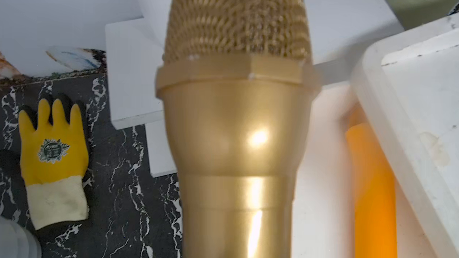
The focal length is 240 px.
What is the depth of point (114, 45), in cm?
30.9
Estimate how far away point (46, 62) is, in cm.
48.0
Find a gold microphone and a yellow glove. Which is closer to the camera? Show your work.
Gold microphone: pixel (237, 80), depth ≈ 5.8 cm
Yellow glove: pixel (53, 145), depth ≈ 40.7 cm
Comparison: 5.8 < 40.7
Closer to the camera: gold microphone
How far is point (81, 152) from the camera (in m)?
0.412
